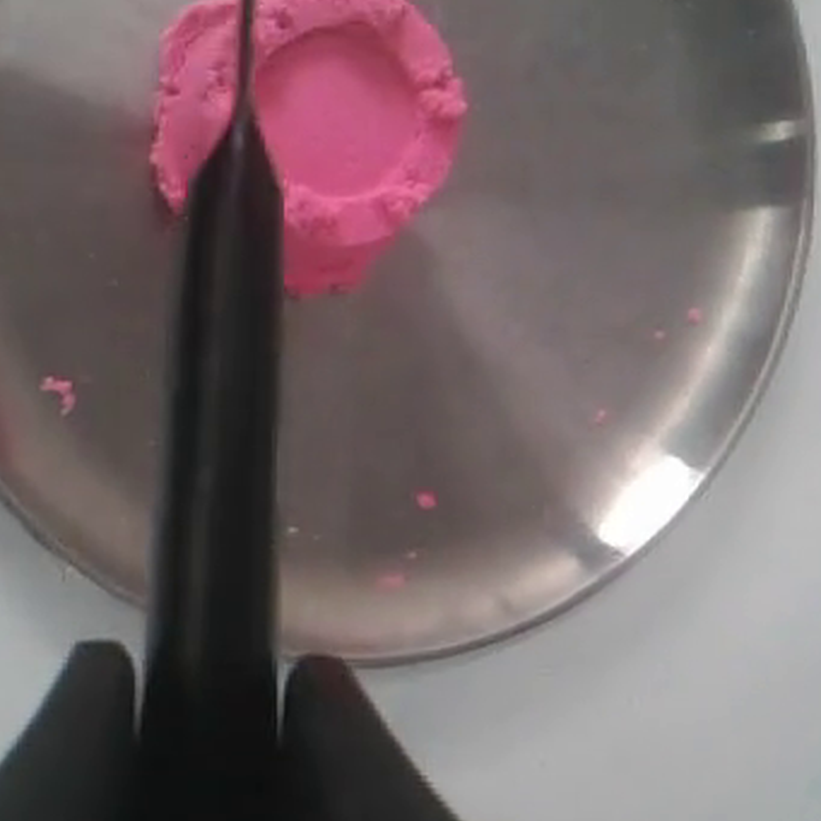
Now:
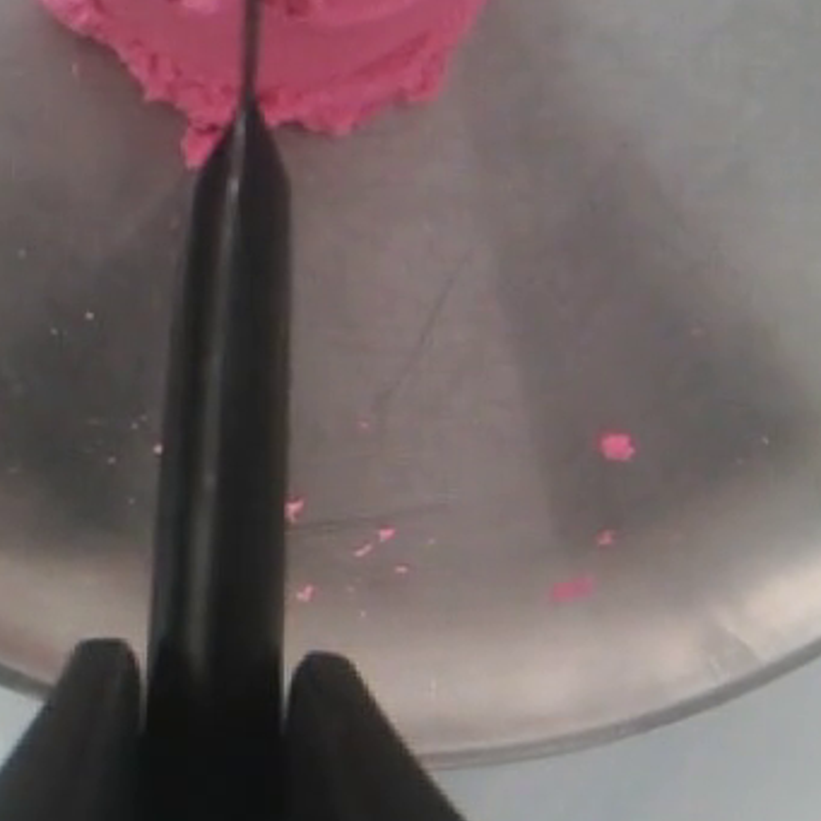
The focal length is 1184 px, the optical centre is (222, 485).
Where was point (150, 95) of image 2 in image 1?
hidden
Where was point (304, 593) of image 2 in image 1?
hidden
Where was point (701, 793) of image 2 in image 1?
[464, 732]
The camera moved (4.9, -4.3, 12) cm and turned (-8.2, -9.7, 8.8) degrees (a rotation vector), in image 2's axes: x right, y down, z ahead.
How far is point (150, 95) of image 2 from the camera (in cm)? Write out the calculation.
Match in image 1: hidden, so can't triangulate
Estimated depth ≈ 16.1 cm
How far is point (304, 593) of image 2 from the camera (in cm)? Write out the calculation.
Match in image 1: hidden, so can't triangulate
Estimated depth ≈ 17.1 cm
